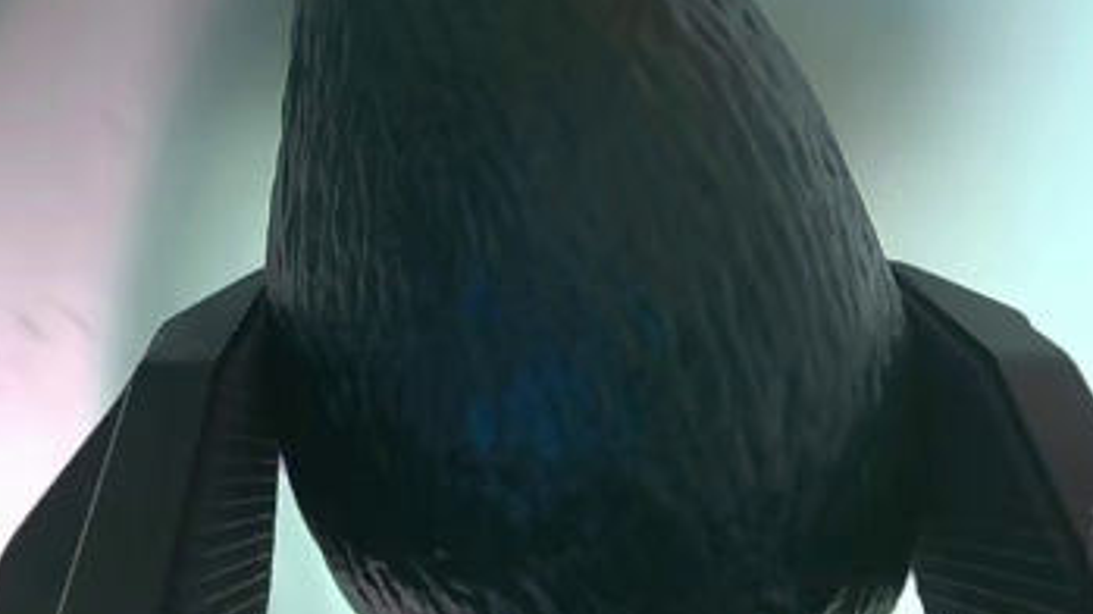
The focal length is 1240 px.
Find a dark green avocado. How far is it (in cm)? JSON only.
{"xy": [587, 314], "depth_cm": 9.3}
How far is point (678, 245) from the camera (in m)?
0.093
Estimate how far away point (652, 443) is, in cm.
9.3
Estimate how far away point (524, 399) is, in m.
0.095
